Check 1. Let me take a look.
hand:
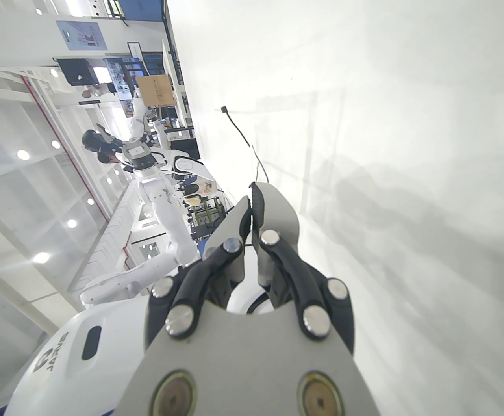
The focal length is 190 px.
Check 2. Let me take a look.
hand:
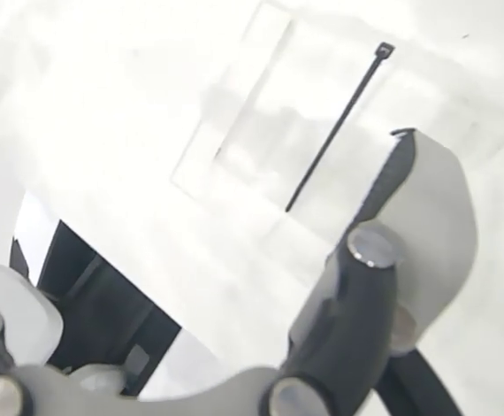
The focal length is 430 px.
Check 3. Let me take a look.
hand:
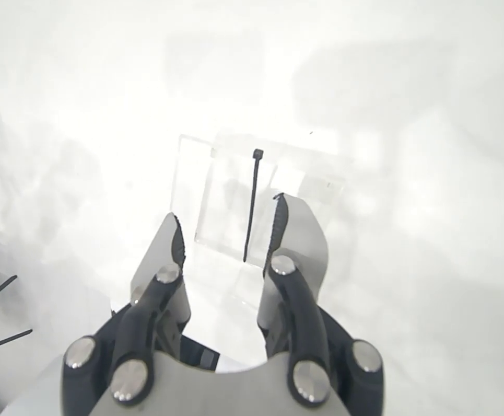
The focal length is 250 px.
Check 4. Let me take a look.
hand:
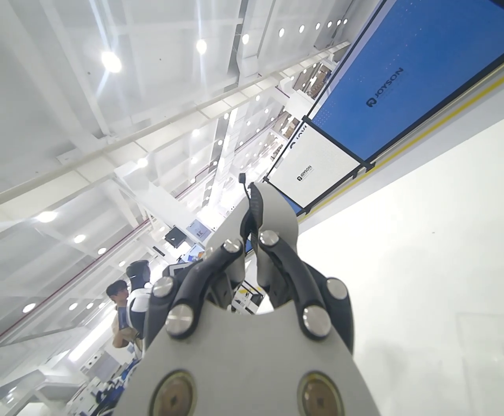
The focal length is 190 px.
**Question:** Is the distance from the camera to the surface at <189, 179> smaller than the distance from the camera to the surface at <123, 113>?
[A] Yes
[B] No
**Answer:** [B] No

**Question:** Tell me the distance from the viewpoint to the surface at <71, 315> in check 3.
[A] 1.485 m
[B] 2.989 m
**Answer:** [A] 1.485 m

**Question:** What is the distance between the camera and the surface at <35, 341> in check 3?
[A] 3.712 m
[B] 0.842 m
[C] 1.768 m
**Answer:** [C] 1.768 m

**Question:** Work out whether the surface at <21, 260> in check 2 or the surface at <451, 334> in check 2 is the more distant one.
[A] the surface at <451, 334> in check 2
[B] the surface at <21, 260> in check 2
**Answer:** [B] the surface at <21, 260> in check 2

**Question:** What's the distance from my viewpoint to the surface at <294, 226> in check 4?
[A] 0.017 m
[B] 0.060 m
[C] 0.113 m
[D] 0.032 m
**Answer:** [C] 0.113 m

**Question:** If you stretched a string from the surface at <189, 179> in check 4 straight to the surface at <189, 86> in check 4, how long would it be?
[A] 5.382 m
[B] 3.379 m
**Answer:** [B] 3.379 m

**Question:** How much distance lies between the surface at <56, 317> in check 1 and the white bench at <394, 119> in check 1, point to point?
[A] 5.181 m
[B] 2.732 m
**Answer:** [A] 5.181 m

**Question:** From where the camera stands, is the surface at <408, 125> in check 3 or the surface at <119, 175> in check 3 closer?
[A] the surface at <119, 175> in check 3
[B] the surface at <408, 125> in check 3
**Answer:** [B] the surface at <408, 125> in check 3

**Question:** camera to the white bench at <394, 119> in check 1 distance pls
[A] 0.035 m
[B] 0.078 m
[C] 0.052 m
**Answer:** [B] 0.078 m

